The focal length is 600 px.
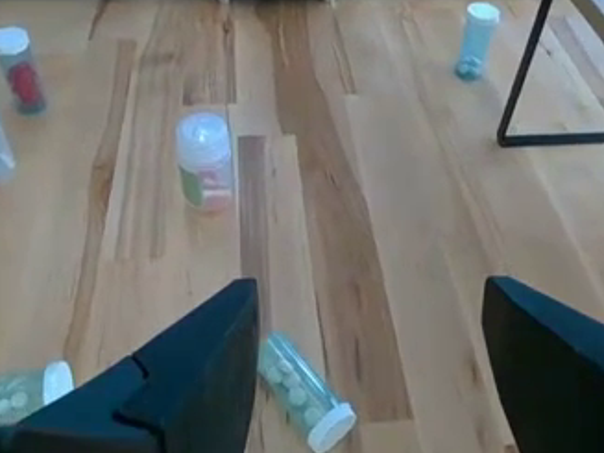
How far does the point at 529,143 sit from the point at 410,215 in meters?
0.127

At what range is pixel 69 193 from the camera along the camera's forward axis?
0.411m

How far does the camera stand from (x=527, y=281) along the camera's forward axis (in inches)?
14.83

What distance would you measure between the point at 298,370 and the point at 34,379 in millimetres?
130

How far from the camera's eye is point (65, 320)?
13.71 inches

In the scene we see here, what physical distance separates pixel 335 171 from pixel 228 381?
0.358m

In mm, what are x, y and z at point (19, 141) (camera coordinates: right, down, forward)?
(-205, -62, 442)

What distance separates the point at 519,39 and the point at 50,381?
48.8cm

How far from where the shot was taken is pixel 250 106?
1.566 feet

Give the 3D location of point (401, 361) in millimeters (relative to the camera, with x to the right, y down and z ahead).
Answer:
(57, 76, 339)

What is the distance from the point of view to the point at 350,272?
0.376m

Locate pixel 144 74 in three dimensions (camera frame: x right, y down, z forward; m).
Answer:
(-0.130, -0.126, 0.499)

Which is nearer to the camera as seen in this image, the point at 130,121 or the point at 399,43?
the point at 130,121

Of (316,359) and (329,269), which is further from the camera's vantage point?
(329,269)

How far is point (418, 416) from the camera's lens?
31.9 centimetres

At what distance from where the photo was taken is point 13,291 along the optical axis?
0.359m

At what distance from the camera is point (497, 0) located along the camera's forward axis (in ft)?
1.977

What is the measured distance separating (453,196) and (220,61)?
0.767 ft

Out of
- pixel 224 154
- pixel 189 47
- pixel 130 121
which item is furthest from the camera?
pixel 189 47

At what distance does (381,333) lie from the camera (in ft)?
1.148

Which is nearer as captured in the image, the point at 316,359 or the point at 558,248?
the point at 316,359

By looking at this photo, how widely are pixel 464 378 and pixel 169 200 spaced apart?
220 millimetres

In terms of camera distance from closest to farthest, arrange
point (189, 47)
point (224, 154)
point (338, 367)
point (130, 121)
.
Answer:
point (338, 367) < point (224, 154) < point (130, 121) < point (189, 47)
